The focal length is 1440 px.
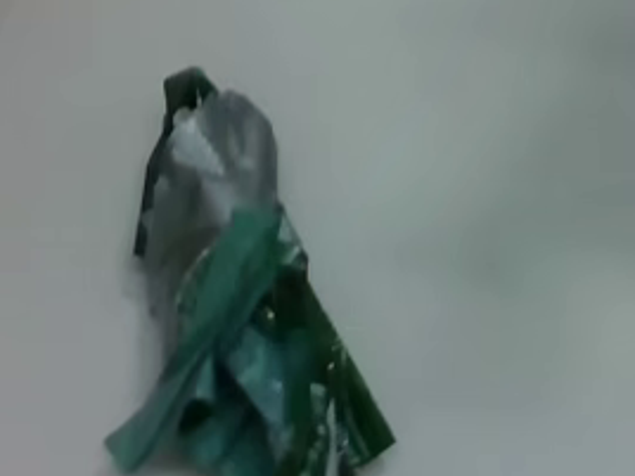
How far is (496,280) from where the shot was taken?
0.829ft

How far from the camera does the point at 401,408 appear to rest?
0.796ft

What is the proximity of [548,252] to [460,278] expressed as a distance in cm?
1.7

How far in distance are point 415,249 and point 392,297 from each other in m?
0.010

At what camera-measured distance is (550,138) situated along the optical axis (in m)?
0.264

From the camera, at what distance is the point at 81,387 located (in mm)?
242

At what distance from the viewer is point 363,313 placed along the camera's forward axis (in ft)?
0.817

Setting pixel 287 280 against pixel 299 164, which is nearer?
pixel 287 280

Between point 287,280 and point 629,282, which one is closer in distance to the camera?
point 287,280

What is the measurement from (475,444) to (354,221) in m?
0.045

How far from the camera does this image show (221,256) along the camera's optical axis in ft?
0.703

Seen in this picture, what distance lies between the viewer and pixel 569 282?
25.3 cm

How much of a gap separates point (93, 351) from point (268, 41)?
0.223 feet

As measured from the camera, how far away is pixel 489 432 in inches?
9.53

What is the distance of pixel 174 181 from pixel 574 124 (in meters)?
0.077

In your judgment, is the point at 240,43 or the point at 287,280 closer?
the point at 287,280

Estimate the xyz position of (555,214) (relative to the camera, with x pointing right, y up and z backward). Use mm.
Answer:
(43, 4, -258)

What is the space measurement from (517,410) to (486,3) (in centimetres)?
8.1

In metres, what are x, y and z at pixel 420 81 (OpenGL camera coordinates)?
(0.019, 0.029, -0.268)

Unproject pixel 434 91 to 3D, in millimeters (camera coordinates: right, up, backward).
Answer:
(22, 27, -267)

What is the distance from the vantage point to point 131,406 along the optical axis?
0.241m
